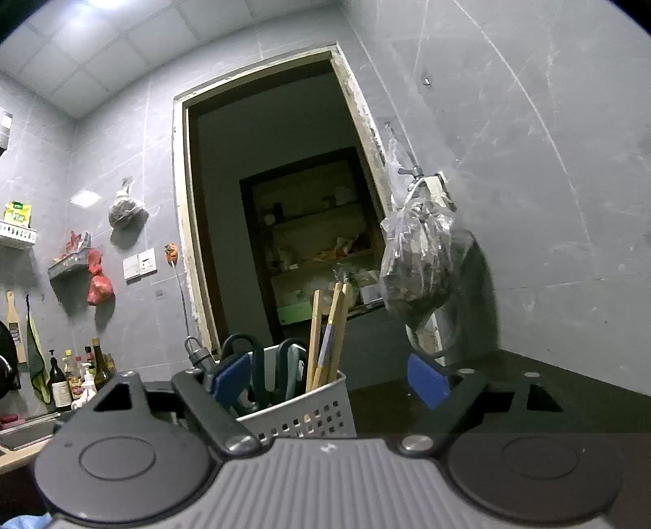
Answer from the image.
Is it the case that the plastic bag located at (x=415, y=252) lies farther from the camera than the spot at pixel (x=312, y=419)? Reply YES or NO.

YES

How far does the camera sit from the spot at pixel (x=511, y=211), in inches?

18.0 in

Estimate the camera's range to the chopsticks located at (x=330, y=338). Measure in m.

0.243 m

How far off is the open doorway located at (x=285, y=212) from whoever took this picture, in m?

2.314 m

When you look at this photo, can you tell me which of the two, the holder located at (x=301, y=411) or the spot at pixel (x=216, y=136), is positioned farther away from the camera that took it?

the spot at pixel (x=216, y=136)

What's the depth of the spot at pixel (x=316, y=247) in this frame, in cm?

225.7 cm

